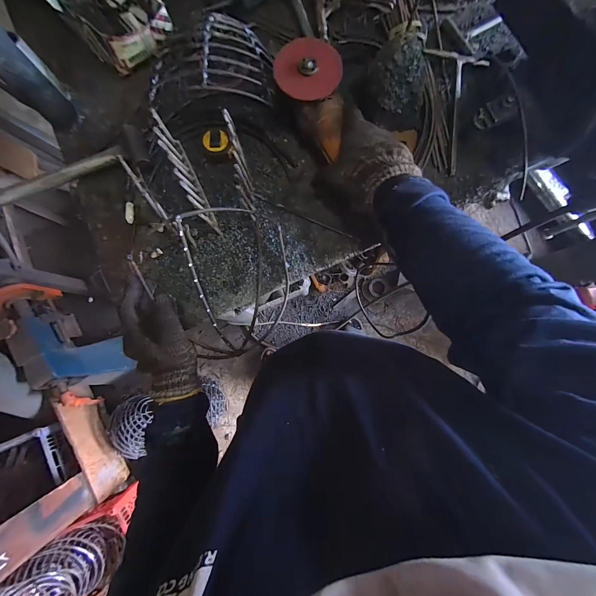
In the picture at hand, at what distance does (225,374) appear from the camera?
1325 millimetres

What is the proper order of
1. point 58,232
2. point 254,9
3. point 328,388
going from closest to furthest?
point 328,388, point 254,9, point 58,232

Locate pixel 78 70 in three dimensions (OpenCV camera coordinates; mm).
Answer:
(-394, -408, 500)

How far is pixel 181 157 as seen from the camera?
16.58 inches

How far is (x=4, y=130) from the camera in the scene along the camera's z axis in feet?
2.619

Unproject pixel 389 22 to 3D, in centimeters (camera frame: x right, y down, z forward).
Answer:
(15.9, -48.1, 48.6)

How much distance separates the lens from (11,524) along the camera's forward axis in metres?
0.776

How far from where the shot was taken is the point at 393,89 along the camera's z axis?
0.412 m

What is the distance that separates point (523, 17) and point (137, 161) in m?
0.619

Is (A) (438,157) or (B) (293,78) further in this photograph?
(A) (438,157)

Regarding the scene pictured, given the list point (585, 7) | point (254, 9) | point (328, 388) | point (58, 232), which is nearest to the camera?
point (328, 388)

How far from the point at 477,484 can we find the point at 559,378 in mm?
94

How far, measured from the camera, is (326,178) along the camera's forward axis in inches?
16.43

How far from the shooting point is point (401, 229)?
0.348 meters

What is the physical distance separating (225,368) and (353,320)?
0.648 metres

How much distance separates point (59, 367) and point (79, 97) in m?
0.919

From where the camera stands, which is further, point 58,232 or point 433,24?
point 58,232

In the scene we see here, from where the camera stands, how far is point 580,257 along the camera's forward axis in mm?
1199

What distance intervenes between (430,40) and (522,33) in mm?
145

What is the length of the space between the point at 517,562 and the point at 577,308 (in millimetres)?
216

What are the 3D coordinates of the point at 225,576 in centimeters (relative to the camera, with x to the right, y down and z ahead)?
(-4.5, 17.4, 17.5)

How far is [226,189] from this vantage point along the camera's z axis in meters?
0.484

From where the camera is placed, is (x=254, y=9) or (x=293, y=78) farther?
(x=254, y=9)
